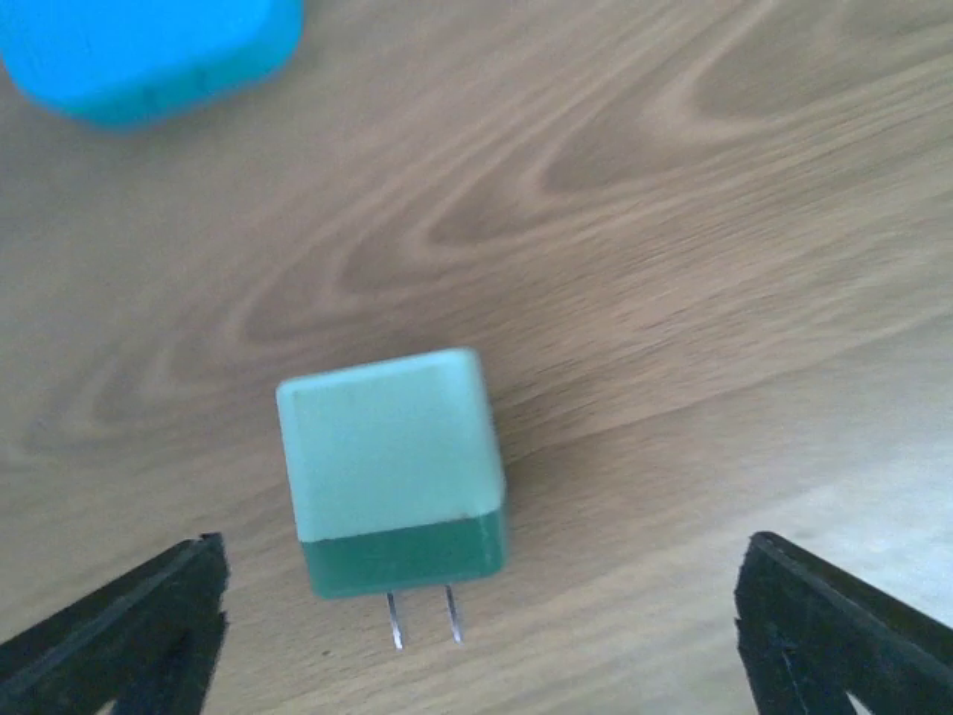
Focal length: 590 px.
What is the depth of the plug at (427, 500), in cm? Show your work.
True size ~ 4.2 cm
Edges: (295, 524), (505, 486)
Size in pixels = sqrt((505 - 295)**2 + (524 - 486)**2) = 213 px
Distance from the camera = focal length * true size / size in pixels = 590 * 4.2 / 213 = 11.6 cm
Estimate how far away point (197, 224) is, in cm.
14.0
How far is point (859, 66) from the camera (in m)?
0.122
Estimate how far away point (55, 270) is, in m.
0.145
